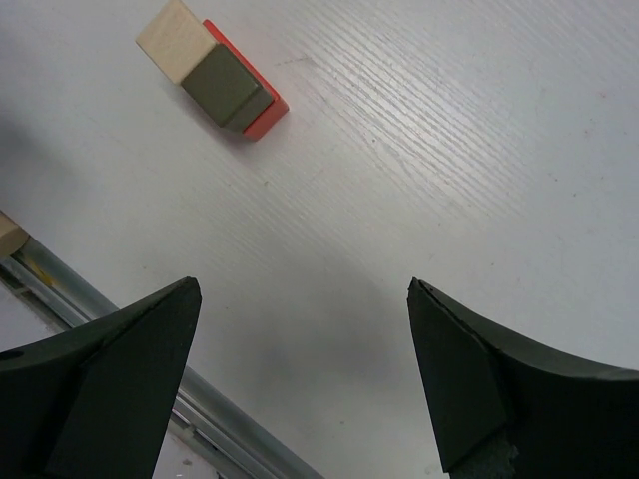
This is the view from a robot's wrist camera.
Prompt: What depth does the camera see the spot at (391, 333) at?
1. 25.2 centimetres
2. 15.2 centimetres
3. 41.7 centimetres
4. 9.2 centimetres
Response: 1.

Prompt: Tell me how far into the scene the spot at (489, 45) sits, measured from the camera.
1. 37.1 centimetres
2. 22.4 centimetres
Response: 2.

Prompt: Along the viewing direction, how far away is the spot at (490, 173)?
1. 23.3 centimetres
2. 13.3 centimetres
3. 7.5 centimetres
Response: 1.

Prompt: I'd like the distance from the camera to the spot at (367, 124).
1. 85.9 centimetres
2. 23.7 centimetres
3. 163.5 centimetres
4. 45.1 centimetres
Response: 2.

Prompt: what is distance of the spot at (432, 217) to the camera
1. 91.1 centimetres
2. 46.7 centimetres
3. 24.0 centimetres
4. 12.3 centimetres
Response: 3.

